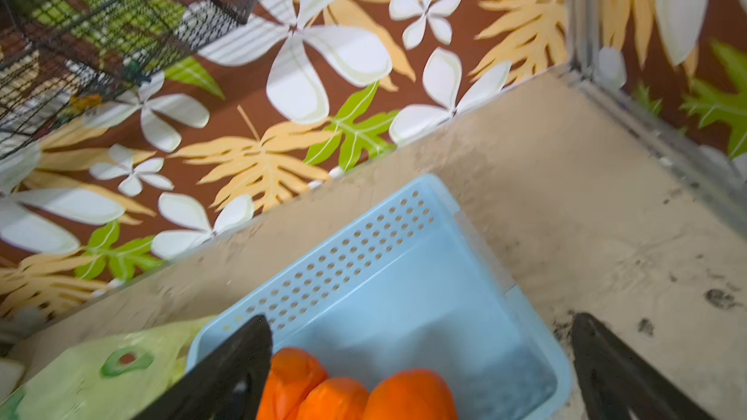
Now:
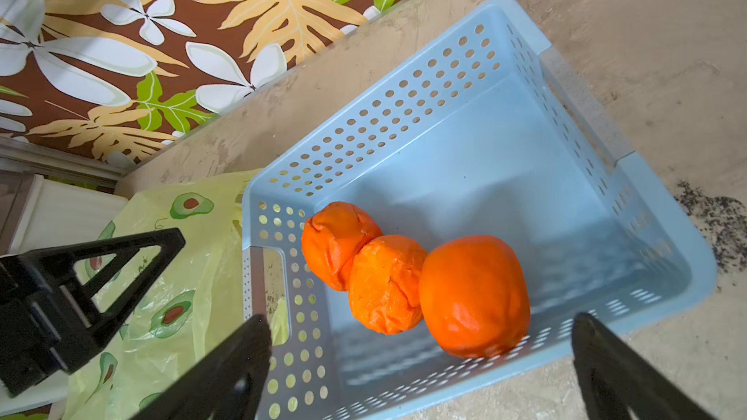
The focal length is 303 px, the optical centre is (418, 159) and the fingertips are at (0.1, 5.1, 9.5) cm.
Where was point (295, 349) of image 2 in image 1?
out of view
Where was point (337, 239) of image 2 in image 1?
[285, 385]
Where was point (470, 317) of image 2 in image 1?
out of view
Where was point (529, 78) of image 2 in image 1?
[455, 229]
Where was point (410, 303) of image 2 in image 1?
out of view
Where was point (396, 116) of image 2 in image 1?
[350, 261]
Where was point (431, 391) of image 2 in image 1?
out of view
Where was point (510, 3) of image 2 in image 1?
[434, 179]
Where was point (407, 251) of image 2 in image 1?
[351, 394]
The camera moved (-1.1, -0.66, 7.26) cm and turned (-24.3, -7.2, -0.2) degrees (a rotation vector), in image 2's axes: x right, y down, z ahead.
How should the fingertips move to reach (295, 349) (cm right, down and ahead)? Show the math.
Match in image 1: out of view, so can't triangulate
Depth by eye ≈ 26.0 cm
Right of the camera ≈ -10.6 cm
Down from the camera ≈ 15.2 cm
From the fingertips = (right, down, depth) - fingertips = (-10.6, 15.2, 26.0) - (0.1, 5.1, 9.5) = (-10.7, 10.1, 16.5) cm
Between the fingers? no
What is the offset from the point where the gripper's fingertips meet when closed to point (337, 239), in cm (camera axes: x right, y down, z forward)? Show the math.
Match in image 1: (285, 385)
Lens distortion: small, but non-square pixels can throw off triangulation
Depth by eye ≈ 24.9 cm
Right of the camera ≈ -6.7 cm
Down from the camera ≈ 6.1 cm
From the fingertips = (right, down, depth) - fingertips = (-6.7, 6.1, 24.9) - (0.1, 5.1, 9.5) = (-6.8, 1.0, 15.4) cm
Between the fingers? no
